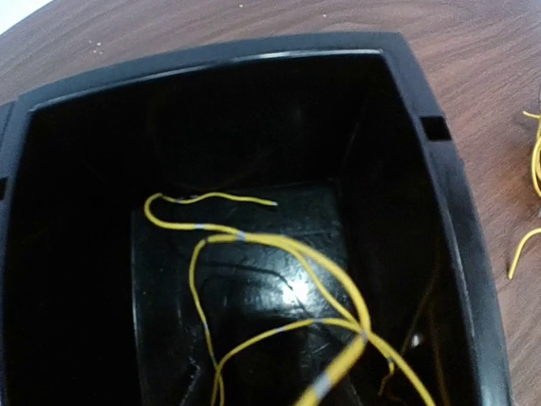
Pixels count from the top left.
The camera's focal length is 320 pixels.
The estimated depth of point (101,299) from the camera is 101 mm.
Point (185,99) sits 86 mm from the camera.
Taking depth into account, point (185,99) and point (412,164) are 63 mm apart.
